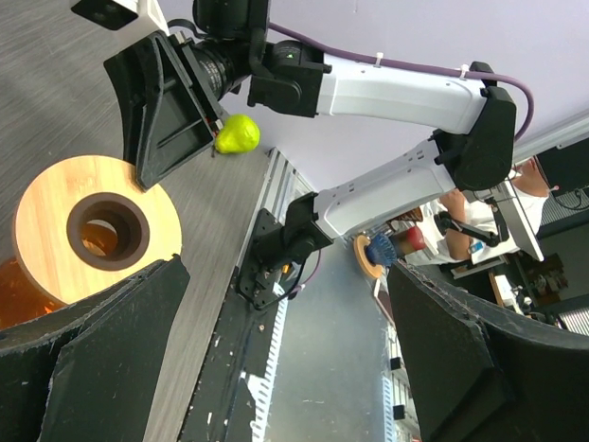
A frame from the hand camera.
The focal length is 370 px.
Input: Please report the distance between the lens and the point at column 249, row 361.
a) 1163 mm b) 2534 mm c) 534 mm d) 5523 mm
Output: c) 534 mm
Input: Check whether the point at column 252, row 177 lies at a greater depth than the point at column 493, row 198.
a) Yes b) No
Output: b) No
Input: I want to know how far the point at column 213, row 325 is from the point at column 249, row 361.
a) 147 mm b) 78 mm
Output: b) 78 mm
